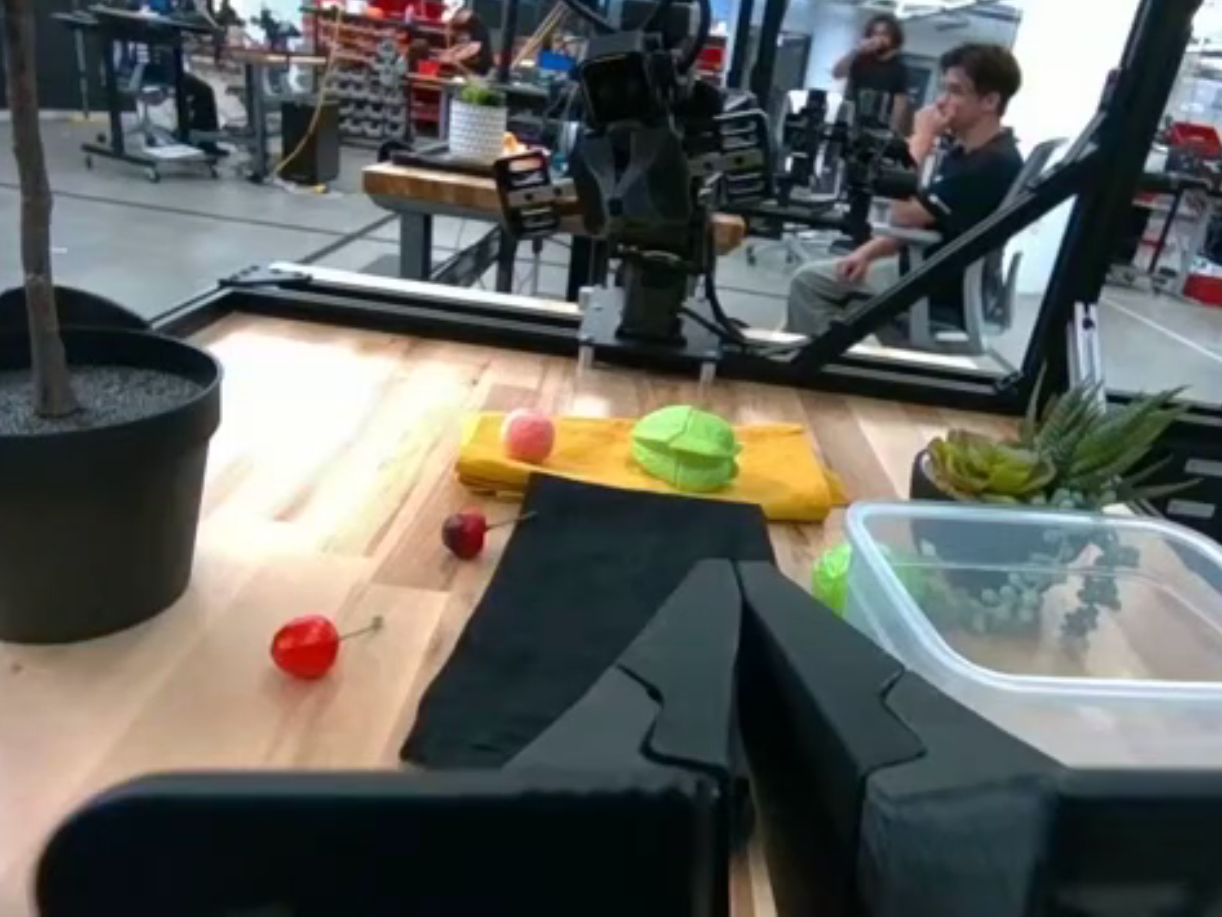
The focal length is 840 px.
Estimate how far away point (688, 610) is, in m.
0.088
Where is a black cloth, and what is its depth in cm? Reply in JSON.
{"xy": [605, 551], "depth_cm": 43.7}
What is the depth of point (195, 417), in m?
0.322
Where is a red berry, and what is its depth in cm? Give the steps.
Pixel: (308, 636)
Endpoints: (272, 647), (337, 647)
Size in pixels = 337 - 272 = 65 px
Real size ~ 2.4 cm
Distance = focal length * real size / size in pixels = 840 * 2.4 / 65 = 31.0 cm
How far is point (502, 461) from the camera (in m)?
0.491
